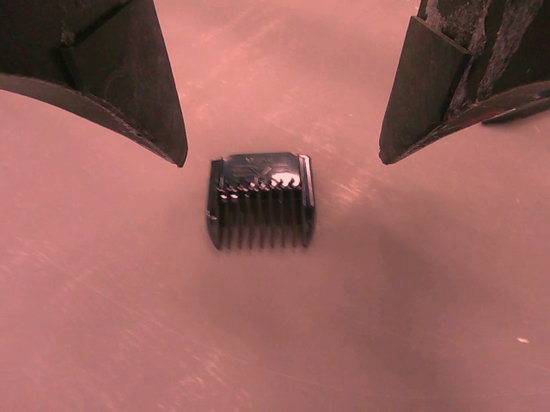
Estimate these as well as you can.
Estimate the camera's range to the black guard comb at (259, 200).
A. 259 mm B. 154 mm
B
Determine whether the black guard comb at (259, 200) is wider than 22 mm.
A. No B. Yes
B
